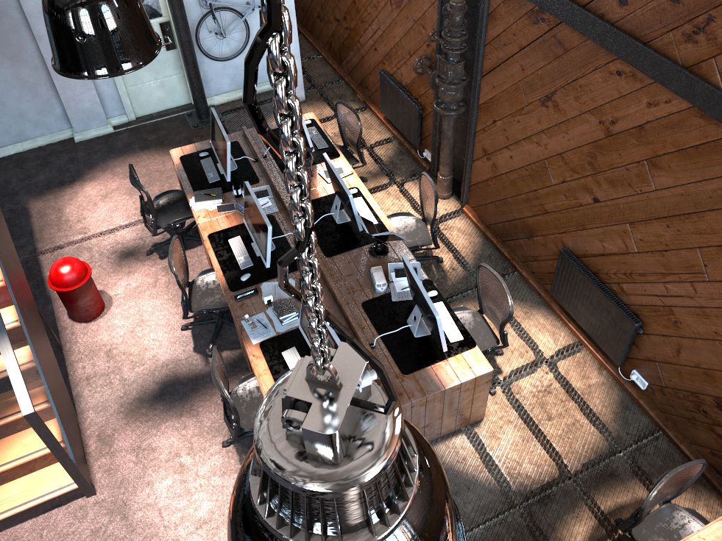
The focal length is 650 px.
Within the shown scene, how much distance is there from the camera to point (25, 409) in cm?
443

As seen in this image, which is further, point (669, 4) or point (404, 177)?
point (404, 177)

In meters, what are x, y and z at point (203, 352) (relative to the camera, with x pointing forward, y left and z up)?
(6.32, 1.52, -0.79)

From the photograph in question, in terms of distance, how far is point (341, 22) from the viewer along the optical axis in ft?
30.0

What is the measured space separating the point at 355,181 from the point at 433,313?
2.42m

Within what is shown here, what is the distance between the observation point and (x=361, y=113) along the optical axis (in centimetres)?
908

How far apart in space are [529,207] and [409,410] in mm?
2494

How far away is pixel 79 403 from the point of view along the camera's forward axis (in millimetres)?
5973

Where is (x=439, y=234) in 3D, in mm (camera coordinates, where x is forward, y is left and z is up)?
(7358, -888, 403)

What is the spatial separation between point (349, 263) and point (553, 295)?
2.03 meters

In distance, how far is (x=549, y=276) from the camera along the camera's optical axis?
21.2ft

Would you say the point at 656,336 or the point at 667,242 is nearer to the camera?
the point at 667,242

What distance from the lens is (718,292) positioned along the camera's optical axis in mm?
4539

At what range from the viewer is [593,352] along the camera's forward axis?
20.0ft

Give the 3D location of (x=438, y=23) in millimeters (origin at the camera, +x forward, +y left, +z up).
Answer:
(6690, -794, 2537)

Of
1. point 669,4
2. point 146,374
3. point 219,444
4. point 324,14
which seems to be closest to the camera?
point 669,4

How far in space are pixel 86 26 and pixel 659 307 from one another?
177 inches

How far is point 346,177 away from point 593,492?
3.83 meters

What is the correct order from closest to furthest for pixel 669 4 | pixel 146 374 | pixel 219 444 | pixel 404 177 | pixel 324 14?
pixel 669 4
pixel 219 444
pixel 146 374
pixel 404 177
pixel 324 14

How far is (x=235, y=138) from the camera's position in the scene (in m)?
7.50

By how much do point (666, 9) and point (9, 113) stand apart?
7.75m

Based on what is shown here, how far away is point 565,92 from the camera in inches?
208

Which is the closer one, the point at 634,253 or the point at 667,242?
the point at 667,242
